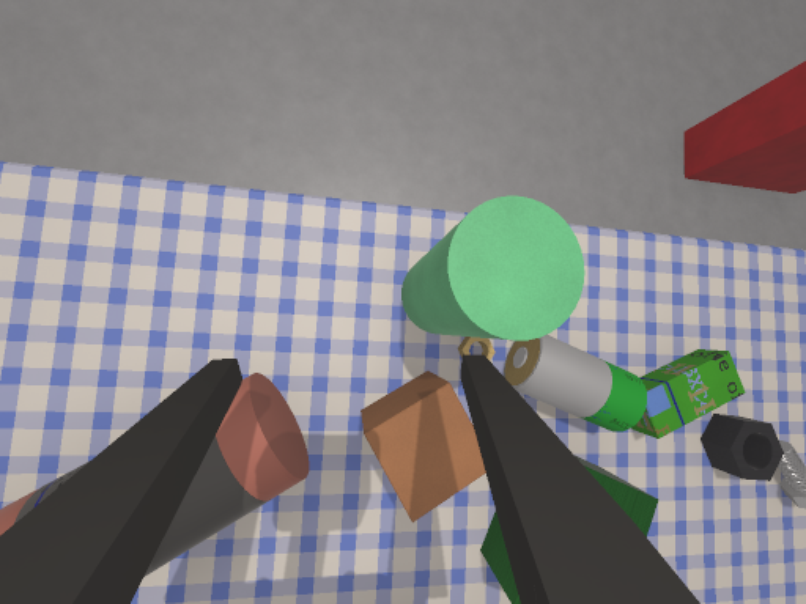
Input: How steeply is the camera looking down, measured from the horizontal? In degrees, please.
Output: Approximately 80°
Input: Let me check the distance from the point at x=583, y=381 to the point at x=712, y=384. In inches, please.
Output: Approximately 3.6 inches
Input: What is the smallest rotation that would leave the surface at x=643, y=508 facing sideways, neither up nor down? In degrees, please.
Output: Approximately 90°
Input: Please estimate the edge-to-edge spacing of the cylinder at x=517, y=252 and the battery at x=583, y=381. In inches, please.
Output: Approximately 1.0 inches
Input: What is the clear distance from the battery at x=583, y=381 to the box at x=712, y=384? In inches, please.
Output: Approximately 0.4 inches
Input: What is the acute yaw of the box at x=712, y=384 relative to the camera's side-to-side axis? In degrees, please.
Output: Approximately 21°
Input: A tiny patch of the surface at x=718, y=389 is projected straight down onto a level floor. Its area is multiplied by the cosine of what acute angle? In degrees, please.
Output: Approximately 0°
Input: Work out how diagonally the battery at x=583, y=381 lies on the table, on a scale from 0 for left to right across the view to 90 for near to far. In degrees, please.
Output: Approximately 23°
